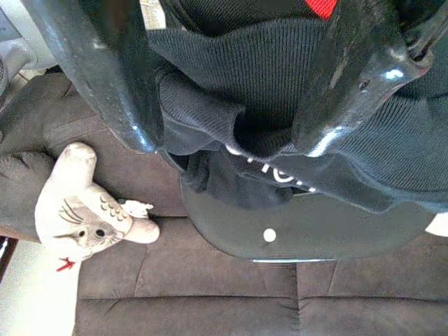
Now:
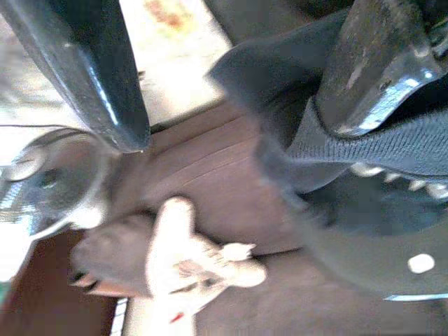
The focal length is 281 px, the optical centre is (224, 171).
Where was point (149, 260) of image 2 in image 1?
[39, 201]
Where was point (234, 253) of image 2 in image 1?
[133, 210]
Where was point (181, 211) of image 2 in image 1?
[82, 159]
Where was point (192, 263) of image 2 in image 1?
[88, 211]
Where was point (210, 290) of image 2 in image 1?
[102, 240]
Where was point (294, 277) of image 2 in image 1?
[185, 240]
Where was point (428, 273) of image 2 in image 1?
[272, 243]
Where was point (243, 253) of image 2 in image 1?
[142, 211]
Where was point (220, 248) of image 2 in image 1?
[118, 202]
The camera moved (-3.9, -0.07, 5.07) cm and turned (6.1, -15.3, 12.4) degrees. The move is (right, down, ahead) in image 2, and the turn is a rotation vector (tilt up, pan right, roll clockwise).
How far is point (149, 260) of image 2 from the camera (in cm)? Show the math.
Same point in image 1: (39, 201)
Lens distortion: small
With the camera's turn undone = (39, 201) rotated by (-6.1, 15.3, -12.4) degrees = (141, 254)
Parallax in x = 141 - 149 = -8 px, too small to triangulate
Depth ≈ 77.3 cm
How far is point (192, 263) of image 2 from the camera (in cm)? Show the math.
Same point in image 1: (88, 211)
Lens distortion: small
With the camera's turn undone = (88, 211) rotated by (-6.1, 15.3, -12.4) degrees = (183, 257)
Parallax in x = 183 - 192 = -9 px, too small to triangulate
Depth ≈ 80.1 cm
